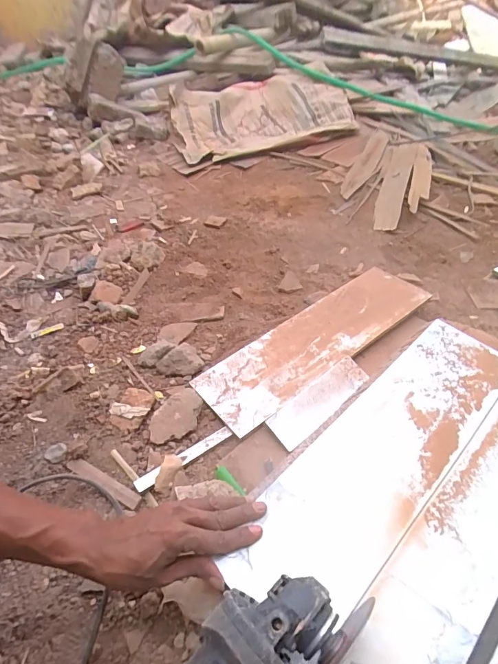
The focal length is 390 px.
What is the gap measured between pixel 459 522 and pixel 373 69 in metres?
1.823

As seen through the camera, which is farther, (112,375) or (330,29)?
(330,29)

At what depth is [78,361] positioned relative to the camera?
2.272 feet

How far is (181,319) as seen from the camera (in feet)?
2.538

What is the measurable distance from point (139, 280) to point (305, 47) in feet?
5.141

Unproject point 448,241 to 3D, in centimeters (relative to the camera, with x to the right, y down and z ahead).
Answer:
(50.8, -23.0, 98.0)

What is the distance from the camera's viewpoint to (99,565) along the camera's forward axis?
1.127 feet

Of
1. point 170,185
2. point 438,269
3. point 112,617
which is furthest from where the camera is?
point 170,185

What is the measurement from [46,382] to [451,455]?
0.601 meters

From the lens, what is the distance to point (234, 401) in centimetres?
62.3

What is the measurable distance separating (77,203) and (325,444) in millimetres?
1001

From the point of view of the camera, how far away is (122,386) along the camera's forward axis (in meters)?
0.647

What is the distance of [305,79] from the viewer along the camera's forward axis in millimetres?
1456

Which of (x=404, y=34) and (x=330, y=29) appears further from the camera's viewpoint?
(x=404, y=34)

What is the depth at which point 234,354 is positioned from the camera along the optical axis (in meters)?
0.703

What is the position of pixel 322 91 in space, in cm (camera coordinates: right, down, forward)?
(27.1, -88.0, 141.1)

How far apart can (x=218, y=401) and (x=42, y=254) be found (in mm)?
610

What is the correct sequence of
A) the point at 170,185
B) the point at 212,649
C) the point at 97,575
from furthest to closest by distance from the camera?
the point at 170,185 > the point at 97,575 > the point at 212,649

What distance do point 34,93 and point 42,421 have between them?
5.192ft

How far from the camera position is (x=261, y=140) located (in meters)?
1.290

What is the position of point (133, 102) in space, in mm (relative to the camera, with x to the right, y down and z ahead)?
(-498, -989, 1656)

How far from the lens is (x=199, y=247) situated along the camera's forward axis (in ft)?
3.156

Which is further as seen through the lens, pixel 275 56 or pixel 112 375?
pixel 275 56
